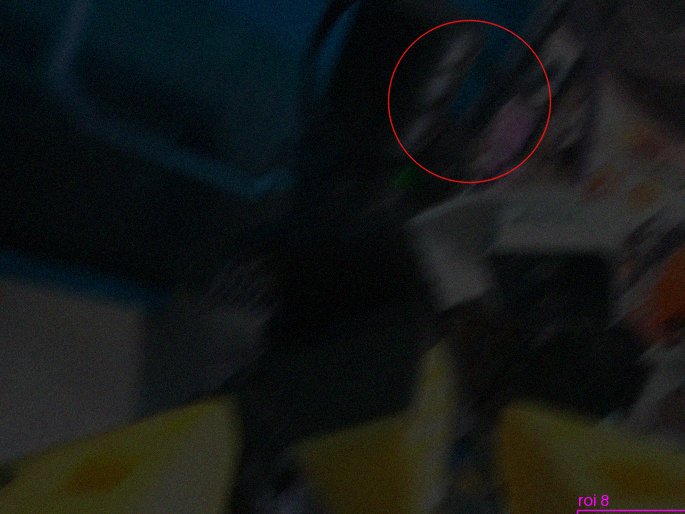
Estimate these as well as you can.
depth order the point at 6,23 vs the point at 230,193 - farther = point at 230,193
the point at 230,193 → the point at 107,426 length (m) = 0.340
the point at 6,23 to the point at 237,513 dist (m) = 0.563
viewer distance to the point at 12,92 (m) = 0.549
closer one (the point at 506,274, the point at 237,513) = point at 506,274
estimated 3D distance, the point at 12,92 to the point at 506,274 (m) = 0.611
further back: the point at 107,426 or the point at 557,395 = point at 557,395
